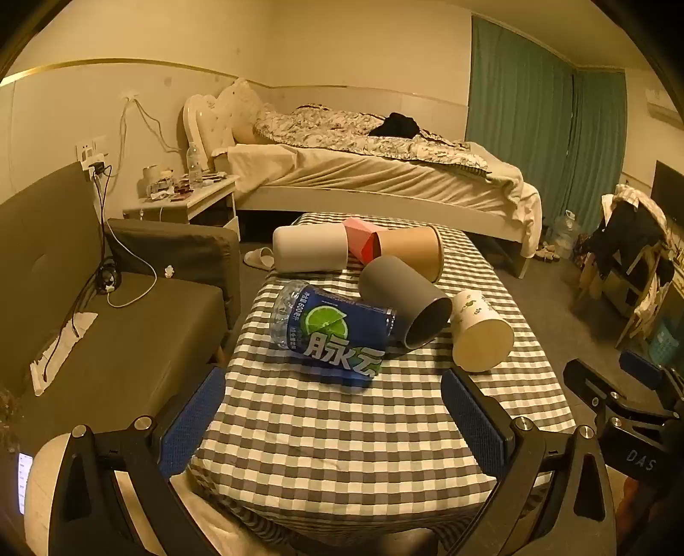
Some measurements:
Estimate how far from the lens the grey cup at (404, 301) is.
The depth is 25.6 cm.
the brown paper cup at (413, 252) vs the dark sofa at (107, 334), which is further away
The farther one is the dark sofa.
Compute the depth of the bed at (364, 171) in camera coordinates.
122.4 cm, roughly.
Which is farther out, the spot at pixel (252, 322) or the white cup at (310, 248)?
The white cup at (310, 248).
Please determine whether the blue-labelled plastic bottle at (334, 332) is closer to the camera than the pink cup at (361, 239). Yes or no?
yes
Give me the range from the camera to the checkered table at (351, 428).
Its depth is about 20.3 cm.
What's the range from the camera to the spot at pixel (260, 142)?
I'd say 140.7 cm.
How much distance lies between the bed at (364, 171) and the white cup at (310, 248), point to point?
~104.8 cm
